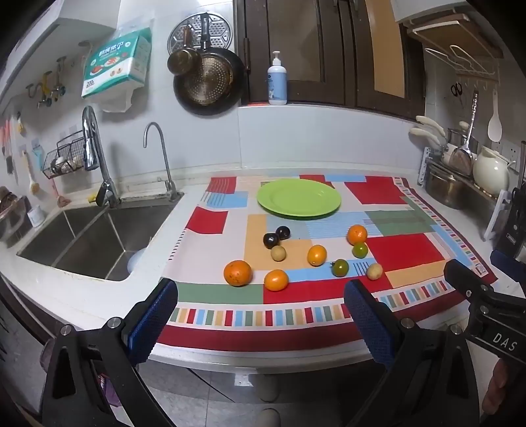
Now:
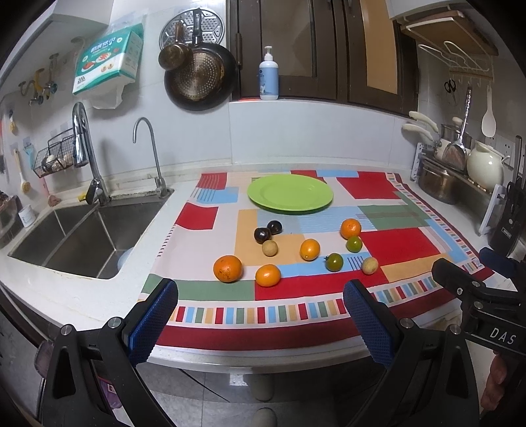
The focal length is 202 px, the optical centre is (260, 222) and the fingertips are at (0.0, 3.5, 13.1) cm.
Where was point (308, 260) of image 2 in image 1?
[315, 265]
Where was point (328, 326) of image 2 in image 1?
[333, 330]
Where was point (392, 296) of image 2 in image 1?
[395, 301]
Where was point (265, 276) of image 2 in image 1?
[274, 281]
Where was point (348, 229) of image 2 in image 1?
[355, 234]
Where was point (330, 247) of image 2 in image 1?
[337, 253]
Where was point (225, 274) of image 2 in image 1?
[234, 278]
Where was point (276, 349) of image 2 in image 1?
[282, 351]
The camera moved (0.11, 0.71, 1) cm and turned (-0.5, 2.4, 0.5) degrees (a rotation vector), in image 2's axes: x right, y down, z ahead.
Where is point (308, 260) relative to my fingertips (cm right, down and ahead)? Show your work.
Match in image 1: (315, 265)
Lens distortion: small
With the camera's turn undone = (315, 265) rotated by (0.5, -2.4, -0.5) degrees = (306, 262)
Disparity in x = 306 - 308 = -2 px, too small to triangulate
Depth ≈ 31.2 cm
Right of the camera ≈ 7.6 cm
Down from the camera ≈ 6.0 cm
Offset = (right, down, depth) - fingertips = (7.6, 6.0, 31.2) - (0.0, 3.5, 13.1) = (7.6, 2.5, 18.1) cm
Between the fingers? no
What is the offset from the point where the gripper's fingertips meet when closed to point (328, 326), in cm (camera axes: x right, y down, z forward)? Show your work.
Match in image 1: (333, 330)
Lens distortion: too large to triangulate
Depth ≈ 21.6 cm
Right of the camera ≈ 8.4 cm
Down from the camera ≈ 12.8 cm
Offset = (right, down, depth) - fingertips = (8.4, 12.8, 21.6) - (0.0, 3.5, 13.1) = (8.4, 9.3, 8.5) cm
Between the fingers? no
